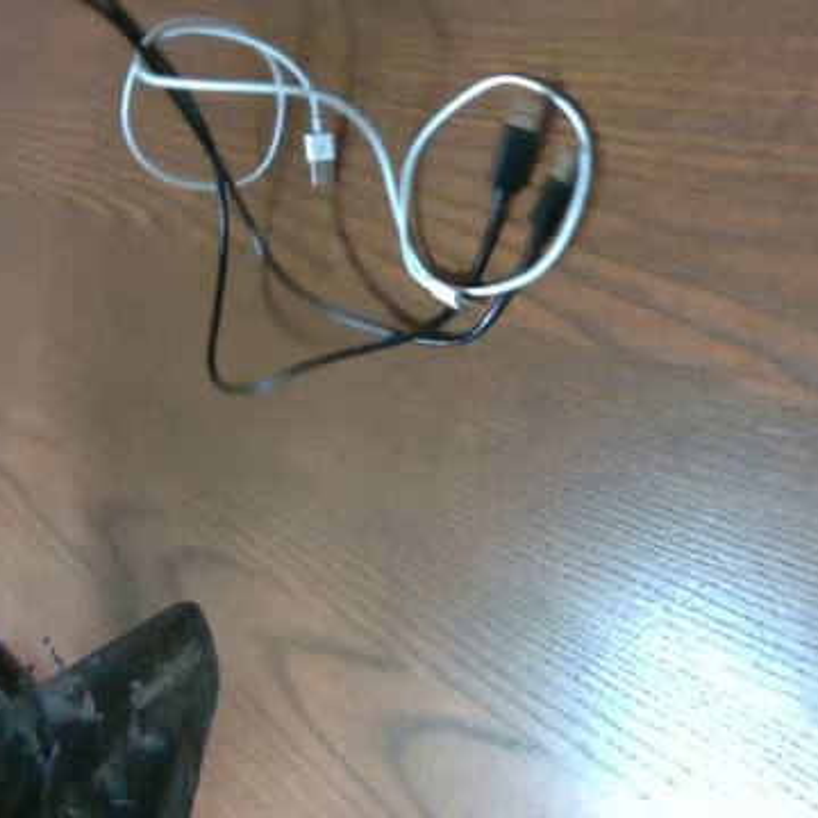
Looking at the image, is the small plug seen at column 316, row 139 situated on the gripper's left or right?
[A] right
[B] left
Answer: B
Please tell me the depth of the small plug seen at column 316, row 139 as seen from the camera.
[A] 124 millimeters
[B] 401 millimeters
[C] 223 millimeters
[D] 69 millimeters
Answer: B
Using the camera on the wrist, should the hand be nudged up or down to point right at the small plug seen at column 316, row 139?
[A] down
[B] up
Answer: B
